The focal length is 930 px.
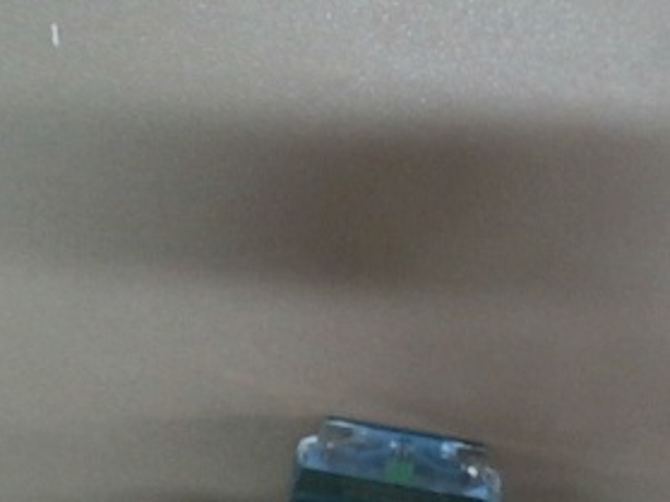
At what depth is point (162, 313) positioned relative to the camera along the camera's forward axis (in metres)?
0.184

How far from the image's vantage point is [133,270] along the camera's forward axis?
183 mm

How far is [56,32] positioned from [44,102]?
13 mm

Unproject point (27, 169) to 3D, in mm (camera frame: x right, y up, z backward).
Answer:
(-57, 15, -182)

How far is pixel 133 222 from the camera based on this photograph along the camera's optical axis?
7.14 inches

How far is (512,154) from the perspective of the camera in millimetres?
169

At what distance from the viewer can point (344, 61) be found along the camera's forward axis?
6.70 inches

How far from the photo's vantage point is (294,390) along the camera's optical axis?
183mm

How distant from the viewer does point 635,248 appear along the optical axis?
16.8 cm

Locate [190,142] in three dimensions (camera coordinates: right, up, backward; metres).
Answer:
(-0.026, 0.020, -0.177)

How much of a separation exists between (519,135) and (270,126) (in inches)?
1.81

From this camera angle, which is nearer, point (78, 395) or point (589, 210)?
point (589, 210)

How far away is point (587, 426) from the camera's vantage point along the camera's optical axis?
176 mm

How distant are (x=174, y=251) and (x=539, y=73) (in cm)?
7.6

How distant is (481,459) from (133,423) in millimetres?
69

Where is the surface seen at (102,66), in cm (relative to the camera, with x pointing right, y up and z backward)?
(-4.2, 3.4, -17.7)

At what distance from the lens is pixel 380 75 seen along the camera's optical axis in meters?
0.170

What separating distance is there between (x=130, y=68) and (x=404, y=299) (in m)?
0.066

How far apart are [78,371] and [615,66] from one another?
118mm
